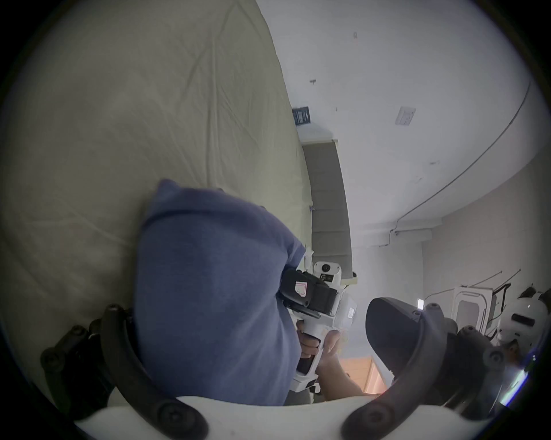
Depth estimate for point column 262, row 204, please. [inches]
10.1 in.
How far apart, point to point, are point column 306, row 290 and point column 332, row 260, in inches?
36.5 in.
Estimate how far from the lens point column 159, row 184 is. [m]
0.077 m.
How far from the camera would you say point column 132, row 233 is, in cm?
5.9 cm.
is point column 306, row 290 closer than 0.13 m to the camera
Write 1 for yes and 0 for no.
0
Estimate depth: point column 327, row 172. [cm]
119.6 cm.
